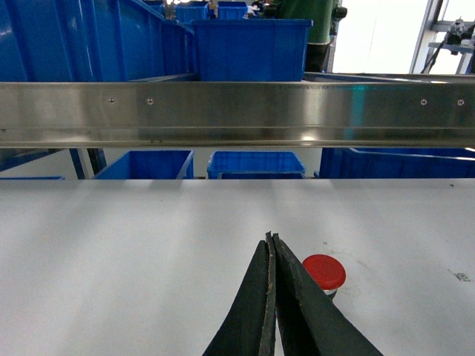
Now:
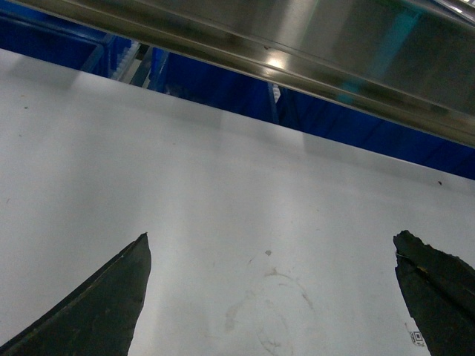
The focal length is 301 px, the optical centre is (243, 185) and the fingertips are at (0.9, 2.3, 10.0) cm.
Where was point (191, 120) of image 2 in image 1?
[253, 188]
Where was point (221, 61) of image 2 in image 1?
[262, 145]
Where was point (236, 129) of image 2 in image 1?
[282, 186]
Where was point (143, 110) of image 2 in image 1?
[223, 189]
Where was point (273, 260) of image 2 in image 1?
[330, 246]
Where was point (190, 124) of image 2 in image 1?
[253, 190]
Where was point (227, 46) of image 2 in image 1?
[264, 136]
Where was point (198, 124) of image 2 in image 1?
[257, 189]
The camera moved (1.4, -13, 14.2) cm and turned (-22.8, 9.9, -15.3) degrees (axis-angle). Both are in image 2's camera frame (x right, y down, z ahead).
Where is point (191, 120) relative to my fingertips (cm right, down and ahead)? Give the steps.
Same point in image 1: (253, 188)
Lens distortion: small
Without the rotation = (253, 188) rotated by (22.8, -9.9, 15.3) degrees = (215, 58)
Disparity in y = 58 − 120 = -62 px
Pixels from centre = 58 − 185 = -127 px
Depth = (focal length × move down − pixels from centre × move ahead) / disparity = (301 × (-13) − (-127) × 14.2) / (-62) = (-3913 − (-1803.4)) / (-62) = -2109.6 / (-62) = 34.0 cm
Right of the camera = (x − centre x) × depth / focal length = (191 − 243) × 34.0 / 301 = -5.9 cm
Down from the camera = (y − centre y) × depth / focal length = (120 − 185) × 34.0 / 301 = -7.3 cm
From the fingertips = (right, down, depth) − fingertips = (-5.9, -7.3, 34.0) − (0.9, 2.3, 10.0) = (-6.8, -9.6, 24.0) cm
If I closed now, would that point be between the fingertips? no
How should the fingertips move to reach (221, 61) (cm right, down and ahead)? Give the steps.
Same point in image 1: (262, 145)
Lens distortion: small
Without the rotation = (262, 145) rotated by (22.8, -9.9, 15.3) degrees = (238, 10)
Disparity in y = 10 − 61 = -51 px
Pixels from centre = 10 − 185 = -175 px
Depth = (focal length × move down − pixels from centre × move ahead) / disparity = (301 × (-13) − (-175) × 14.2) / (-51) = (-3913 − (-2485)) / (-51) = -1428 / (-51) = 28.0 cm
Right of the camera ≈ -2.1 cm
Down from the camera ≈ -11.7 cm
From the fingertips = (right, down, depth) − fingertips = (-2.1, -11.7, 28.0) − (0.9, 2.3, 10.0) = (-3.0, -14.0, 18.0) cm
If I closed now, would that point be between the fingertips? no
